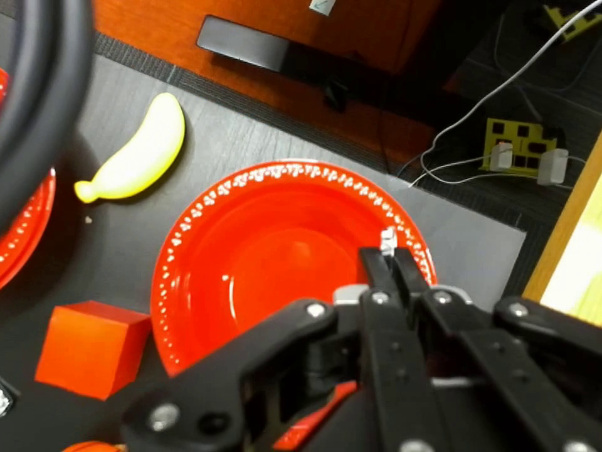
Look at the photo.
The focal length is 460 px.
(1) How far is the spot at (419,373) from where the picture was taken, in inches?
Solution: The camera is 3.6 inches from the spot at (419,373).
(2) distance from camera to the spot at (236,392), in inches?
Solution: Close to 3.6 inches.
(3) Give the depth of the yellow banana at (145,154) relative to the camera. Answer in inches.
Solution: I'd say 12.5 inches.
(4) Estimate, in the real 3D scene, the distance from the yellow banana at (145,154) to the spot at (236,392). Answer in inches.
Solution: They're about 10.2 inches apart.
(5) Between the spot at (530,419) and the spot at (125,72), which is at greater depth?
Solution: The spot at (125,72), it's more distant.
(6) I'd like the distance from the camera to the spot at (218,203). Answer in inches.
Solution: The spot at (218,203) sits about 11.5 inches away.
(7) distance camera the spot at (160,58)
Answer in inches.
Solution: Maybe 45.8 inches.
